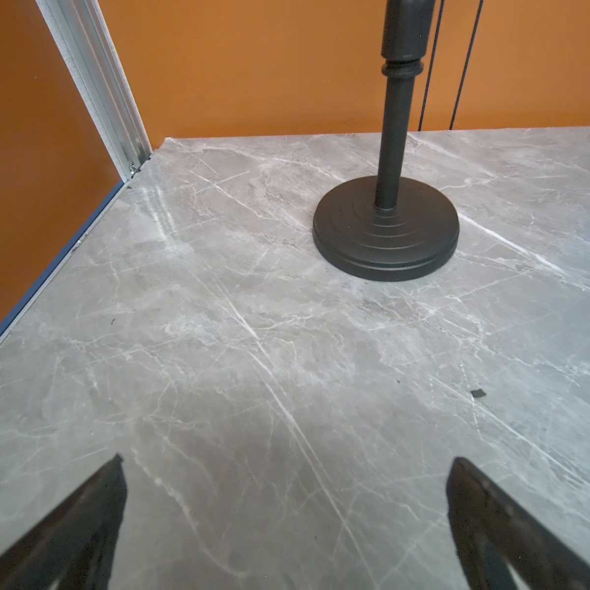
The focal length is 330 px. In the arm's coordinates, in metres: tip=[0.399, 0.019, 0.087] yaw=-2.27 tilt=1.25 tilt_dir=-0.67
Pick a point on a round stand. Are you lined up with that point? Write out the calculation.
Round stand: at (386, 230)
Where the gripper would land if lowered vertically: (301, 533)
Error right in the image ≈ 0.069 m
Error up in the image ≈ 0.169 m
Image right, in the arm's axes = (cos(yaw), sin(yaw)) = (cos(-2.27), sin(-2.27)) = (-0.644, -0.765)
Image up, in the arm's axes = (-sin(yaw), cos(yaw)) = (0.765, -0.644)
Move = error right * image right + error up * image up = 0.069 * (-0.644, -0.765) + 0.169 * (0.765, -0.644) = (0.085, -0.162) m
Target = tip + move = (0.399, 0.019) + (0.085, -0.162) = (0.484, -0.143) m
Length of the move = sqrt(0.085^2 + (-0.162)^2) = 0.183 m
Lined up (within 0.02 m)? 0.183 >= 0.02, so no
